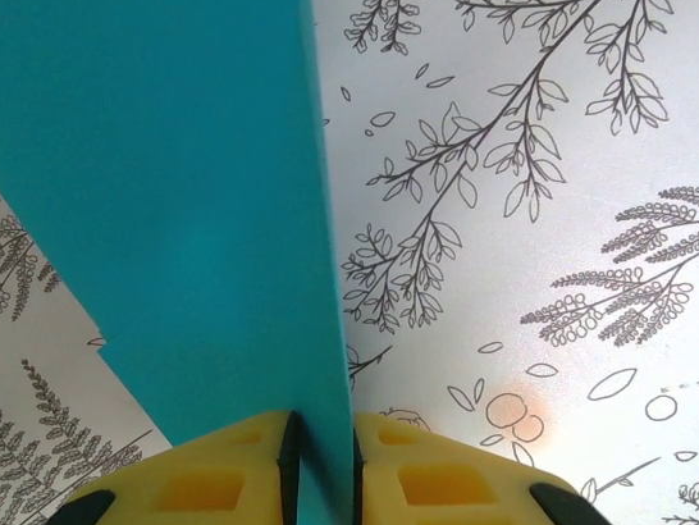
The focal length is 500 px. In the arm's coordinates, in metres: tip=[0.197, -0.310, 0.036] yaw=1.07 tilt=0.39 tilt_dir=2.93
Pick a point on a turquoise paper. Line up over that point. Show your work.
Turquoise paper: at (126, 85)
Going straight down, the gripper lands at: (331, 390)
Offset right in the picture ≈ -0.039 m
Offset up in the picture ≈ 0.067 m
Picture right, in the arm's axes = (cos(yaw), sin(yaw)) = (cos(1.07), sin(1.07)) = (0.480, 0.877)
Picture up, in the arm's axes = (-sin(yaw), cos(yaw)) = (-0.877, 0.480)
Move = offset right * picture right + offset up * picture up = -0.039 * (0.480, 0.877) + 0.067 * (-0.877, 0.480) = (-0.077, -0.002) m
Goal = tip + move = (0.197, -0.310) + (-0.077, -0.002) = (0.120, -0.312) m
Distance to move = sqrt((-0.077)^2 + (-0.002)^2) = 0.077 m
Lined up before the move (within 0.02 m)? 0.077 >= 0.02, so no
